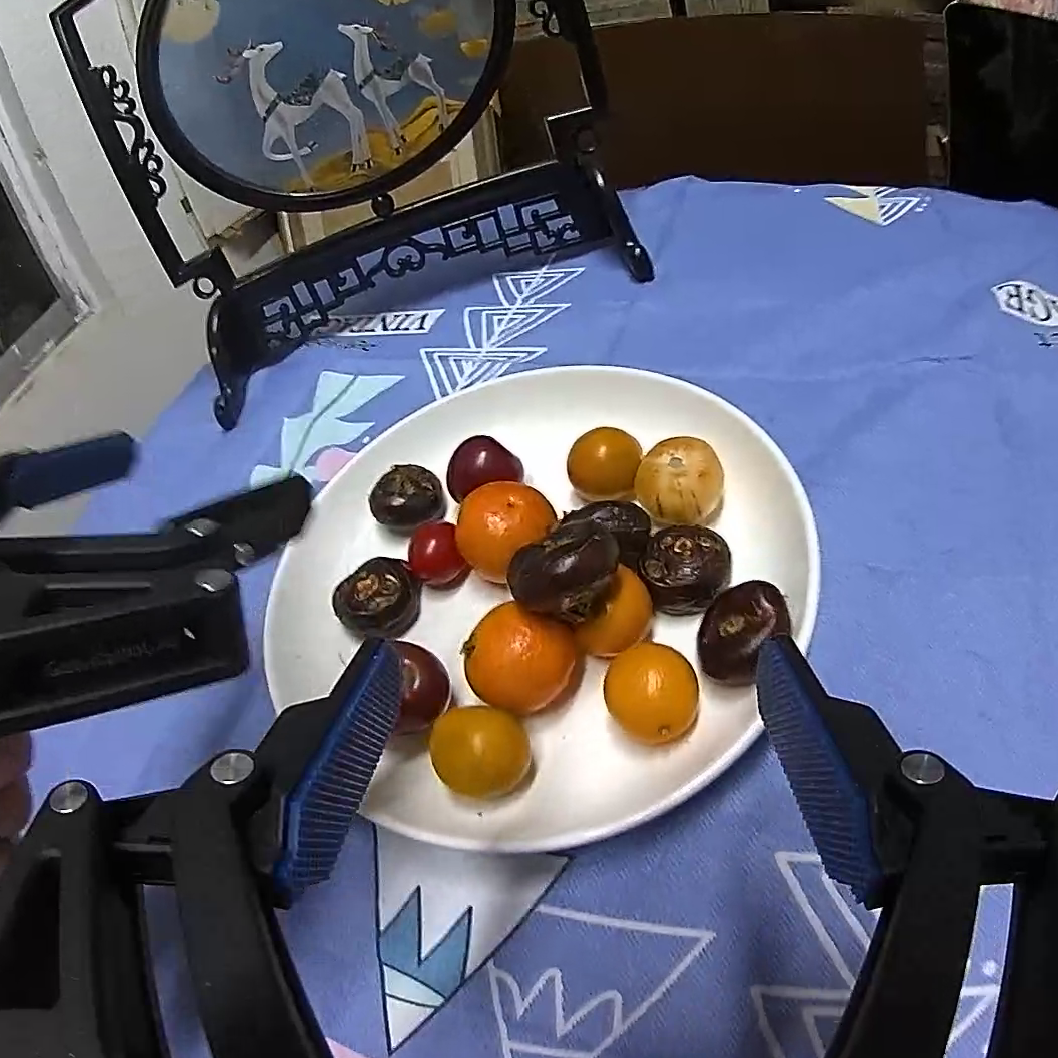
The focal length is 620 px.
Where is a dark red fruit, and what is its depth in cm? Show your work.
Location: (479, 460)
Opposite edges: (447, 475), (511, 454)
Apparent size = sqrt((511 - 447)^2 + (475 - 454)^2) = 67 px
Real size: about 3.4 cm
Depth = focal length * real size / apparent size = 620 * 3.4 / 67 = 31.5 cm
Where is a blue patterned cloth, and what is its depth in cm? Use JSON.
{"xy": [1053, 588], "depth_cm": 22.0}
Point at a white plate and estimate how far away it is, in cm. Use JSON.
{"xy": [597, 782], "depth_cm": 21.3}
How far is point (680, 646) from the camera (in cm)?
24.8
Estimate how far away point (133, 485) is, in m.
0.445
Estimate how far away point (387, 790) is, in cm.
21.4
